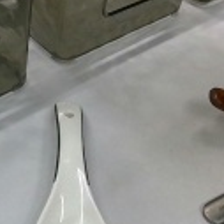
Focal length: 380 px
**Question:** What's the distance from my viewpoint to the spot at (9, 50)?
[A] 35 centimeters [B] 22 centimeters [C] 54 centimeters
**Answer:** B

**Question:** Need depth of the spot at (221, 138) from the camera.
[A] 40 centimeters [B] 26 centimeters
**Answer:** B

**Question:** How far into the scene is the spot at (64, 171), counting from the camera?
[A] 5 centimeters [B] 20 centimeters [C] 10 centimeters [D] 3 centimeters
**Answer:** B

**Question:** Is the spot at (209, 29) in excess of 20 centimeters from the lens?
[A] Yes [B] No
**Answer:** A

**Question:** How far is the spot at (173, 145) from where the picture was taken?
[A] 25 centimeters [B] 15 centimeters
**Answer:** A

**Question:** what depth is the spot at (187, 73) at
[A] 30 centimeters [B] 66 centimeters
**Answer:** A

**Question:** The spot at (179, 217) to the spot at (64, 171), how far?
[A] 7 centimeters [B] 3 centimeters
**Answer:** A

